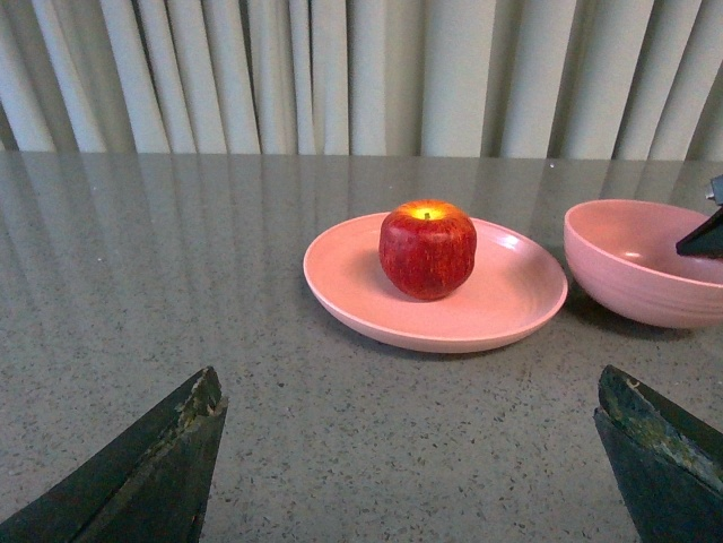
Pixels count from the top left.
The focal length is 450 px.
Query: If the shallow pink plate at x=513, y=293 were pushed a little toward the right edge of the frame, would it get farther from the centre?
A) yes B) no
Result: A
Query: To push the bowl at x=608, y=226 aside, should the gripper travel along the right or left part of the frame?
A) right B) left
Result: A
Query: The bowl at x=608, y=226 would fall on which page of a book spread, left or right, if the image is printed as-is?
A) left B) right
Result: B
